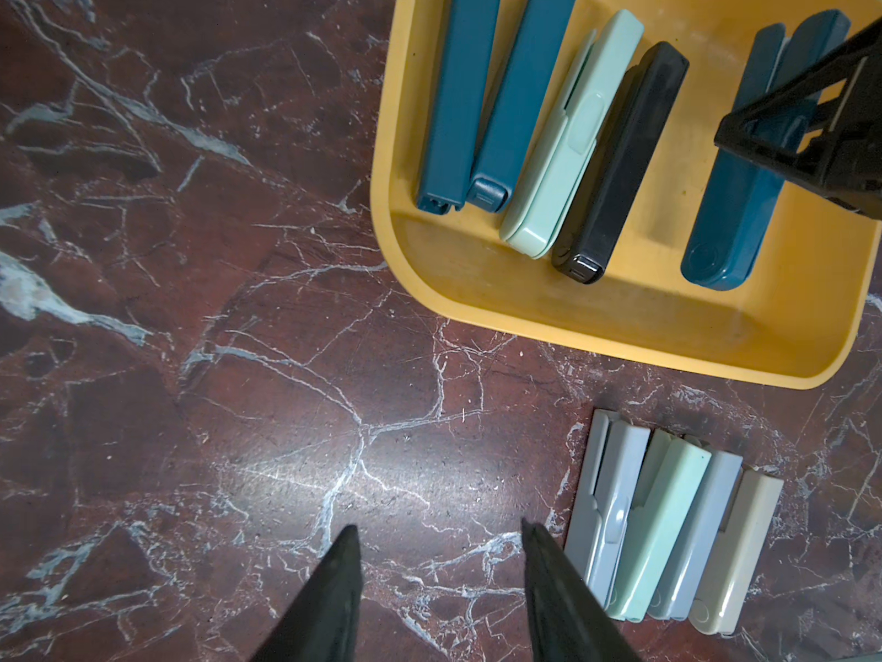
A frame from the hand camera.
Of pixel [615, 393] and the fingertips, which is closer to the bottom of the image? the fingertips
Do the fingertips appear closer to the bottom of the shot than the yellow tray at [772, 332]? yes
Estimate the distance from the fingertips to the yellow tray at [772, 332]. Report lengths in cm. 34.7
